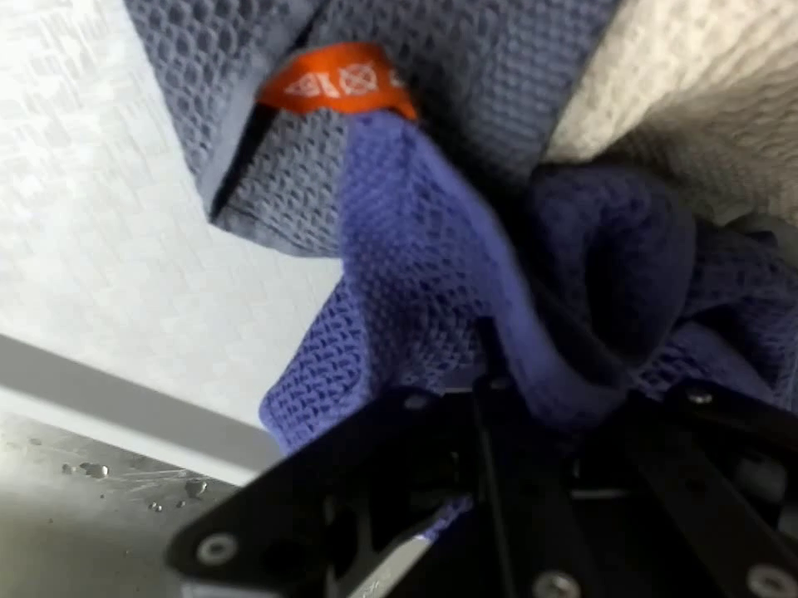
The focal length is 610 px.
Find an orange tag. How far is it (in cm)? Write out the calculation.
Position in the image: (342, 80)
Opposite edges: (272, 74), (403, 82)
Size in the image = √((403 − 272)² + (82 − 74)²) = 131 px
Actual size ≈ 3.0 cm
Depth = focal length × actual size / size in the image = 610 × 3.0 / 131 = 14.0 cm
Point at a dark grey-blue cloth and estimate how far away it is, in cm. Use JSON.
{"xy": [482, 66], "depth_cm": 12.3}
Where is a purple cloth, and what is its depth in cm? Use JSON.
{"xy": [416, 241], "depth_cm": 14.1}
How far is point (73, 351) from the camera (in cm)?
22.1
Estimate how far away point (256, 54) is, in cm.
13.5
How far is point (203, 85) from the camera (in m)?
0.144
